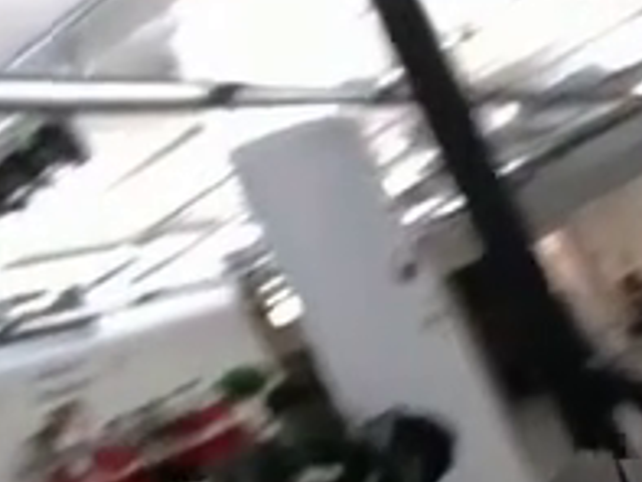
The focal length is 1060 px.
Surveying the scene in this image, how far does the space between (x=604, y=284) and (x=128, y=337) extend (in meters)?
2.230

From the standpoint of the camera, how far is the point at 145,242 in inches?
206.79

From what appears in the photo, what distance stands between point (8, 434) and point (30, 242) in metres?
0.844

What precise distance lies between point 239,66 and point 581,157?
63.80 inches

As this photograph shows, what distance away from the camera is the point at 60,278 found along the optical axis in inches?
201.48

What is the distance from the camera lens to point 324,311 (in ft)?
14.518

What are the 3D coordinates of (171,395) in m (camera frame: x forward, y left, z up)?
(5.086, 0.671, -0.724)

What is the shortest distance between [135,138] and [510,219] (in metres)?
4.096

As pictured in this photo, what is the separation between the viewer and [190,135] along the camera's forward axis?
195.20 inches

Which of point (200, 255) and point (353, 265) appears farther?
point (200, 255)

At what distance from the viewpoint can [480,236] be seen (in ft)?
2.699

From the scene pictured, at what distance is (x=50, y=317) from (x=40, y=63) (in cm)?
119.1

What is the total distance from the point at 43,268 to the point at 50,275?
0.040 metres

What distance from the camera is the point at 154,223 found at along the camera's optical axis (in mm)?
5277

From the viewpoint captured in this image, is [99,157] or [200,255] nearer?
[99,157]

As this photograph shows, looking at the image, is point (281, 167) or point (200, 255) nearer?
point (281, 167)

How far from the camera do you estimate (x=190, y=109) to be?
15.129ft

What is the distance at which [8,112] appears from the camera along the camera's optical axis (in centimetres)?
423.6

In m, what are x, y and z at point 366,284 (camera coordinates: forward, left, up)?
(4.501, -0.203, -0.188)

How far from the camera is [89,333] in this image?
5.073m

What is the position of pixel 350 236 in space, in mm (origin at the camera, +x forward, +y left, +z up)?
(4549, -138, 16)
